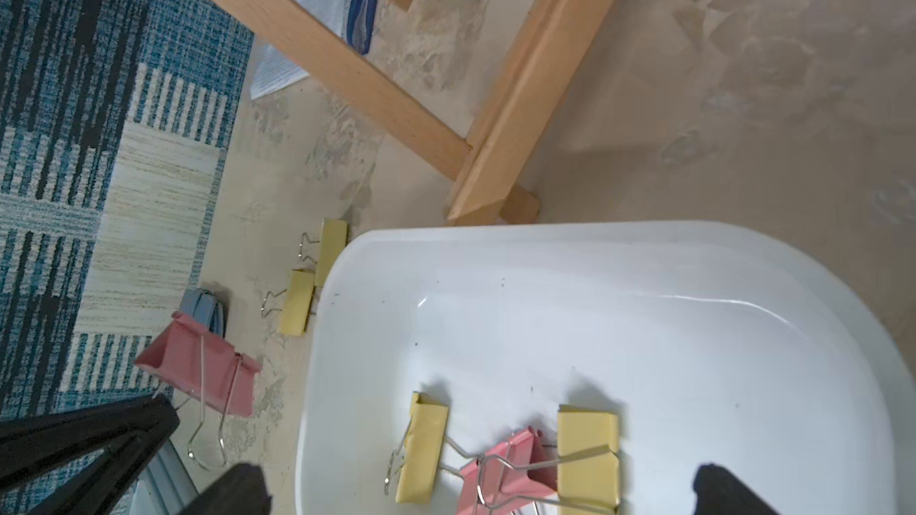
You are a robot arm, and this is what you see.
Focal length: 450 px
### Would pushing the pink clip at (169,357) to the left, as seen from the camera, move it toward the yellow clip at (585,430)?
no

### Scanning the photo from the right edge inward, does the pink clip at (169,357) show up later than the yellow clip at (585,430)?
yes

